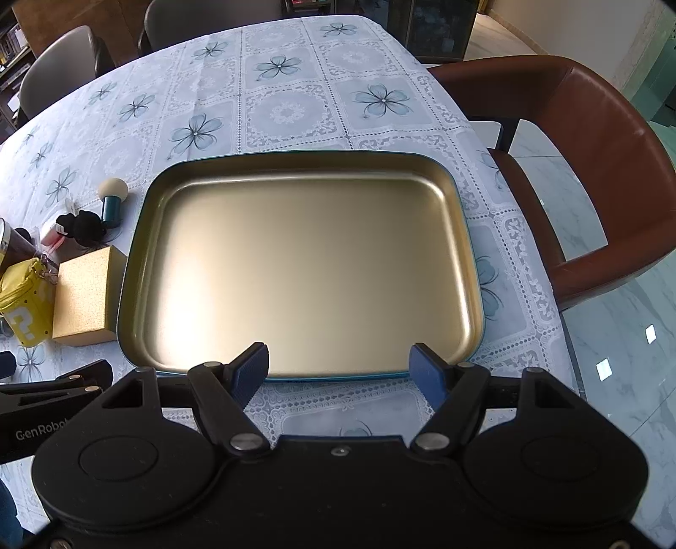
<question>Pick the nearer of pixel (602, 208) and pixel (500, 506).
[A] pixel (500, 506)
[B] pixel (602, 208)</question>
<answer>[A] pixel (500, 506)</answer>
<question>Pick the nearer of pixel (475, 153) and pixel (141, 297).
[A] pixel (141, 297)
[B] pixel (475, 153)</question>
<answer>[A] pixel (141, 297)</answer>
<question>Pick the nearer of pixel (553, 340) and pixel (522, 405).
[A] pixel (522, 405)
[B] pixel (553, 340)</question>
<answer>[A] pixel (522, 405)</answer>
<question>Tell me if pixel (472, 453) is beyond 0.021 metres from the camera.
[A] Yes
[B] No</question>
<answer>[A] Yes</answer>
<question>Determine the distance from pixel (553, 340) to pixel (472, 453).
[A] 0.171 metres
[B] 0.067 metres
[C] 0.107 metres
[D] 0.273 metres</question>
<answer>[D] 0.273 metres</answer>
